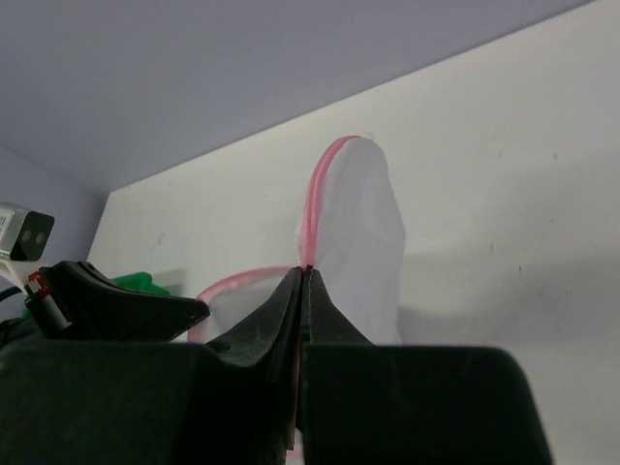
Now find how far the spot at pixel column 299, row 49 is from the spot at pixel column 299, row 281. In centimetres, please. Approx. 49.4 cm
How much depth separates the spot at pixel column 143, row 45 from the spot at pixel column 27, row 145 (centimetres)? Approx. 22.1 cm
Is the spot at pixel column 265, row 356 in excess of 4 cm from the lens? (yes/no) Yes
Work out which of the spot at pixel column 300, row 146 and the spot at pixel column 577, row 339 is closer to the camera. The spot at pixel column 577, row 339
So how far away from us is the spot at pixel column 299, row 281 in this picture (centimetres)? Approx. 12.6 cm
Camera distance of the spot at pixel column 299, row 49 (centimetres)? Approx. 53.7 cm
